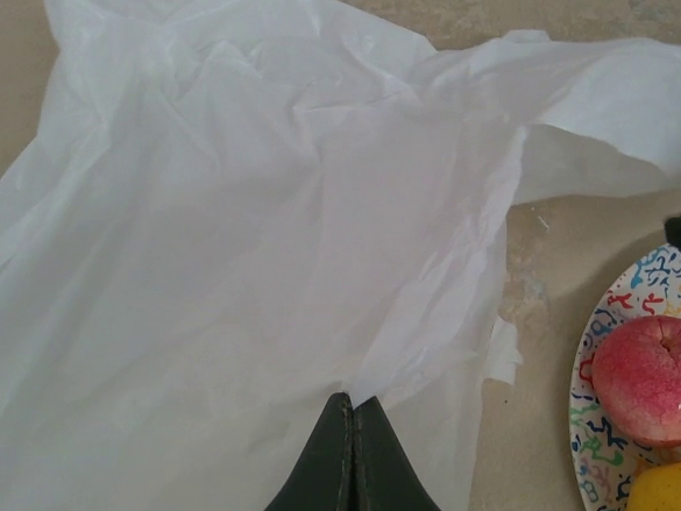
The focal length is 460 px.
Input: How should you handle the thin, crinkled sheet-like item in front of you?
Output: I should pinch a loose fold gently and lift it slowly, since it looks thin and could tear.
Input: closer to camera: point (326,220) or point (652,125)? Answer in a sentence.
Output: Comparing point (326,220) and point (652,125), the smaller distance from the camera belongs to point (652,125).
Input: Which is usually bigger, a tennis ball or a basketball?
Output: A basketball is much bigger than a tennis ball.
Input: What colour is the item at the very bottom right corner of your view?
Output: It is yellow.
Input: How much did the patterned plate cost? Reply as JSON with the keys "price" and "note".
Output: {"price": null, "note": "The photo doesn't show what the plate cost, so I can't tell."}
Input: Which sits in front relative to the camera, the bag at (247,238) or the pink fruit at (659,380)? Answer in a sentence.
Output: Between the pink fruit at (659,380) and the bag at (247,238), the nearer to the camera turns out to be the pink fruit.
